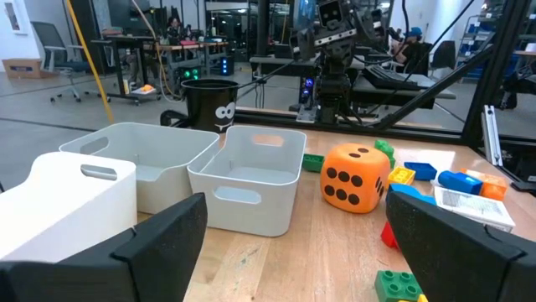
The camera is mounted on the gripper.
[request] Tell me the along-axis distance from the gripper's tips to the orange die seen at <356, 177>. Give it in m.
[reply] 0.246 metres
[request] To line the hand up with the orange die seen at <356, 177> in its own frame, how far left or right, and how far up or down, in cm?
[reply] Right 10.8 centimetres, down 10.4 centimetres
